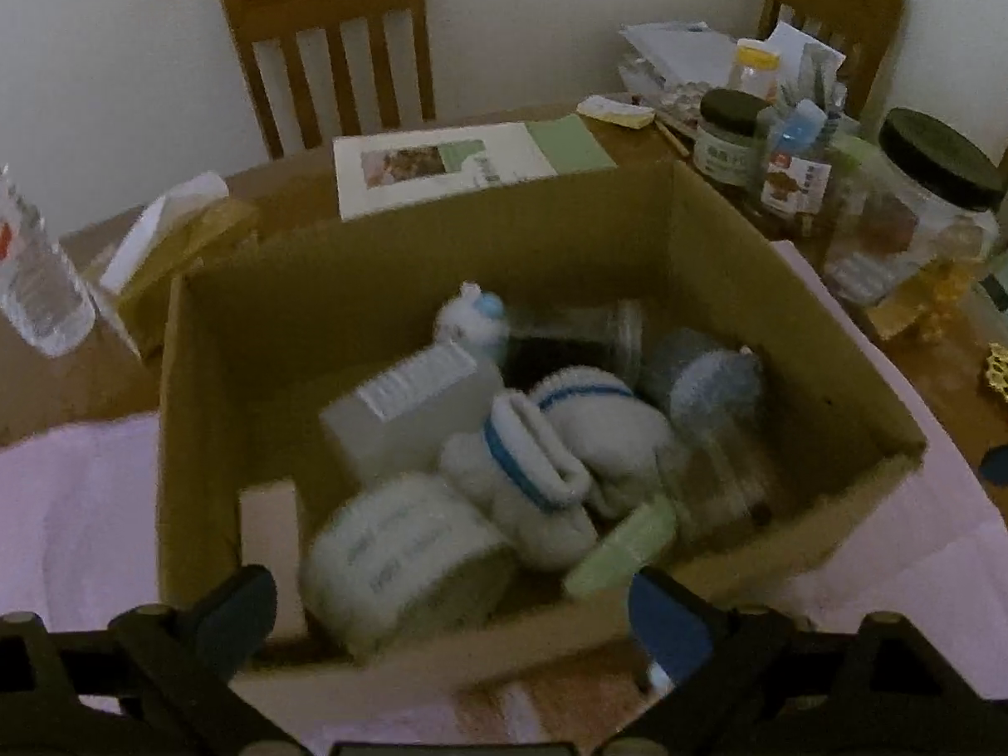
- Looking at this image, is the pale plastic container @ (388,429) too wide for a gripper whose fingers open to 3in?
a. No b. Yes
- a.
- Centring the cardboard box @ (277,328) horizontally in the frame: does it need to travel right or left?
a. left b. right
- b.
